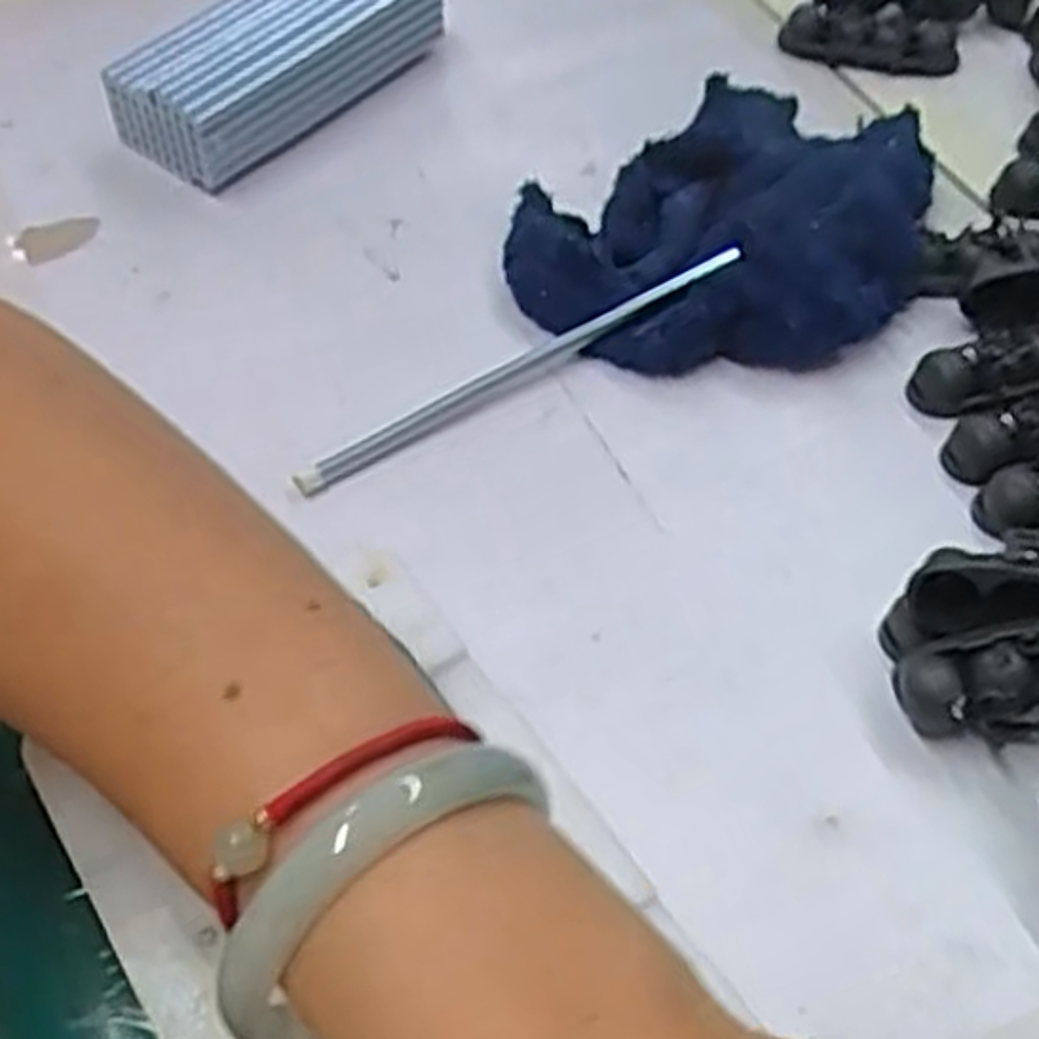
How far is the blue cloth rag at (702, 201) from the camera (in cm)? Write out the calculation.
Endpoints: (509, 225), (924, 222)
True size ≈ 13.2 cm
Size in the image = √((924 − 509)² + (225 − 222)²) = 415 px
Focal length ≈ 1290 px
Depth = focal length × true size ÷ size in the image = 1290 × 13.2 ÷ 415 = 41.0 cm
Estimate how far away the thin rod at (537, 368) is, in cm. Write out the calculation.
Endpoints: (297, 487), (740, 252)
True size ≈ 14.8 cm
Size in the image = √((740 − 297)² + (487 − 252)²) = 501 px
Depth = focal length × true size ÷ size in the image = 1290 × 14.8 ÷ 501 = 38.1 cm
